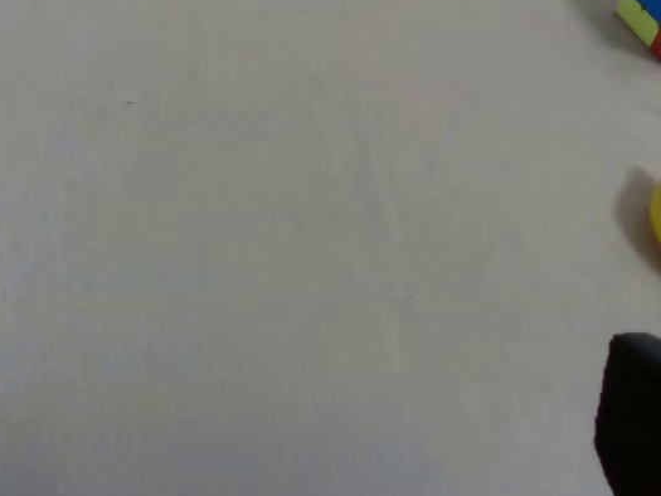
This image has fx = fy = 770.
[request] Is the puzzle cube @ (640, 1) left or right of the robot hand?
[reply] right
[request] How far must the end effector move forward until its tips are level with the puzzle cube @ (640, 1)?
[reply] 38.1 cm
